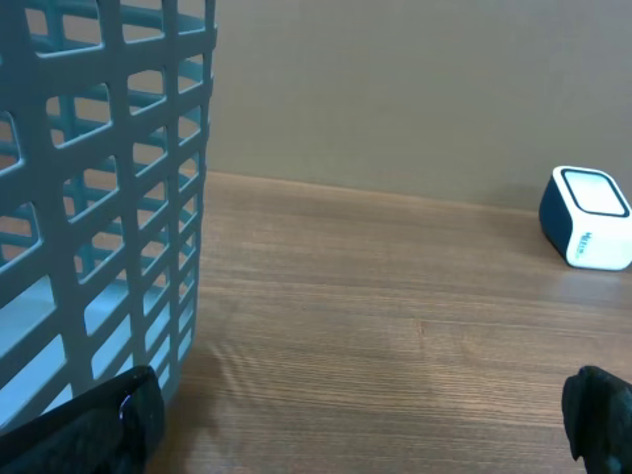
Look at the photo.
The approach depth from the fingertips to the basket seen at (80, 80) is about 0.047 metres.
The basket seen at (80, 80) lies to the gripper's left.
